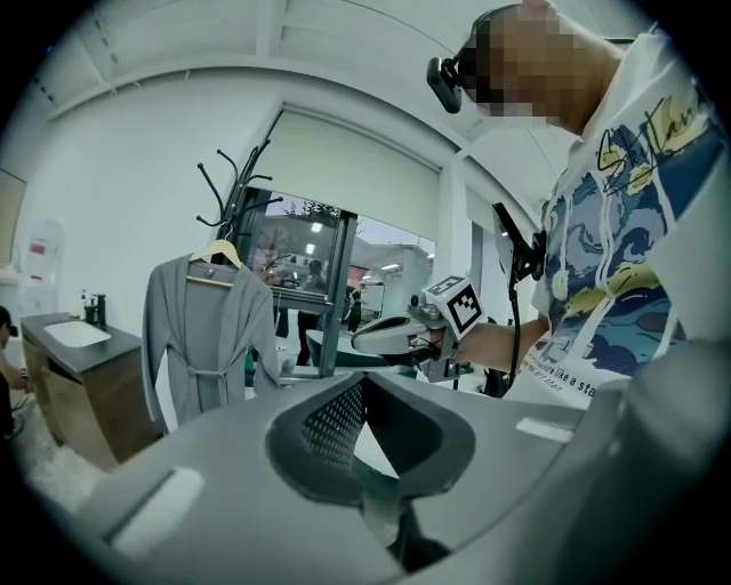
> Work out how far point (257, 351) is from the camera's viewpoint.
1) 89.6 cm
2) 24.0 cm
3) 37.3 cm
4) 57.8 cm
4
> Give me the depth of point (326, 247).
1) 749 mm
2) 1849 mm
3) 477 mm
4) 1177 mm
4
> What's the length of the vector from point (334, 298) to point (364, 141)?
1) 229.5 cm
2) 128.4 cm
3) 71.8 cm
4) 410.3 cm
2
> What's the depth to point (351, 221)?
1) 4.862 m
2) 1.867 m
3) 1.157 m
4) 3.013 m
3
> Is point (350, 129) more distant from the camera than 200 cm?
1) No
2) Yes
1
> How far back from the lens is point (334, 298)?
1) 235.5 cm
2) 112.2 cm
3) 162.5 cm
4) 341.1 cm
2
